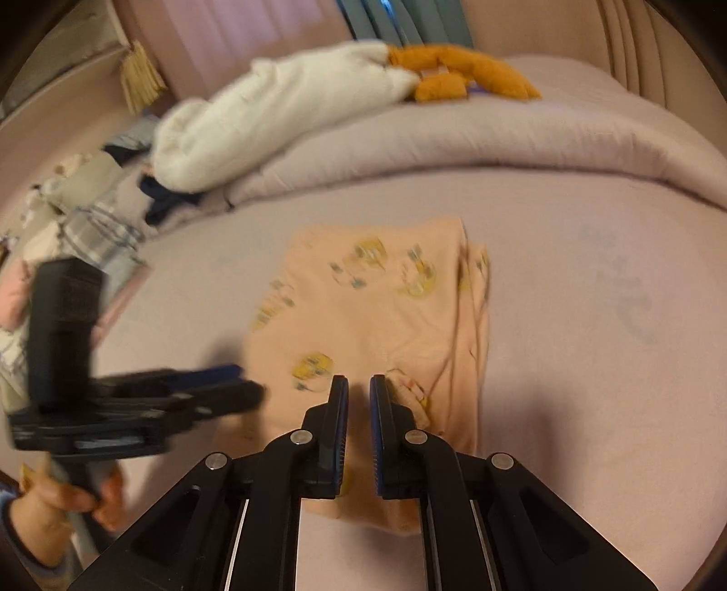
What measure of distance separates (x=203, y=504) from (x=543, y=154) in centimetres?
43.9

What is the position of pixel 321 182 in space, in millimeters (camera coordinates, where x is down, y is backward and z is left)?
(-214, -425, 67)

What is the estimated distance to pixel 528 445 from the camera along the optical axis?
136 millimetres

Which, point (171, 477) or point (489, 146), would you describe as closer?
point (171, 477)

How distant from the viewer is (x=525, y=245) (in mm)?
230

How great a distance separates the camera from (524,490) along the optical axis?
0.053m

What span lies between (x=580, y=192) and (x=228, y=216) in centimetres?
62.8

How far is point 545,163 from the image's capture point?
0.282 m

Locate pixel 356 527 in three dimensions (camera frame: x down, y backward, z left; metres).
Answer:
(0.133, -0.137, 0.004)

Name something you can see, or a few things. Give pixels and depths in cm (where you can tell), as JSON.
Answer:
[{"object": "white blanket", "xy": [282, 114], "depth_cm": 37.7}, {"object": "orange plush toy", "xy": [459, 73]}]

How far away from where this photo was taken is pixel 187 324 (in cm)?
32.8

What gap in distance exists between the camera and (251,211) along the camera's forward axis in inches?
19.36

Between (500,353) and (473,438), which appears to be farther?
(500,353)

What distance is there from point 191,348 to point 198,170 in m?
0.362

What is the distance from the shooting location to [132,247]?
685mm

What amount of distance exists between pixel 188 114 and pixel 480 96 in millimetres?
610

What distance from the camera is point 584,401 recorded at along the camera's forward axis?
0.441 feet

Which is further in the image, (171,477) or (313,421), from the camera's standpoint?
(171,477)
